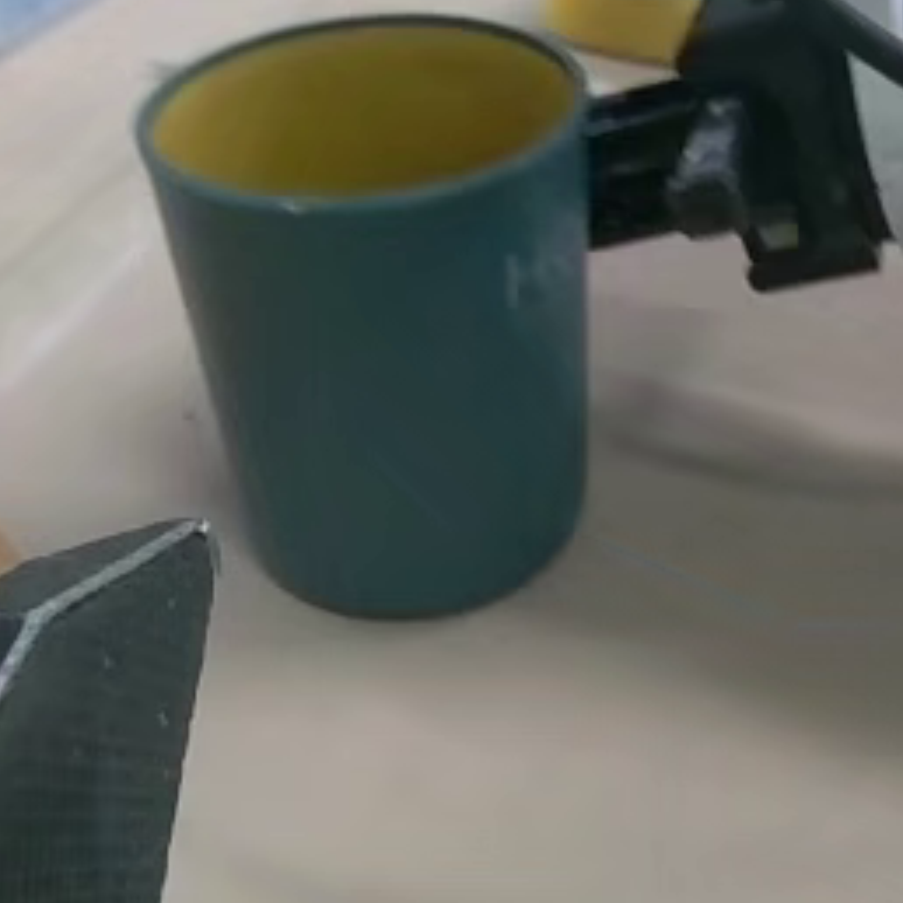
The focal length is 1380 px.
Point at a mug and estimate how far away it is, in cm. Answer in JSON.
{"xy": [372, 306], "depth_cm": 22.6}
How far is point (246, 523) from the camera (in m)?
0.283
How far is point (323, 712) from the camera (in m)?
0.251
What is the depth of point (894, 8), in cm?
24.1
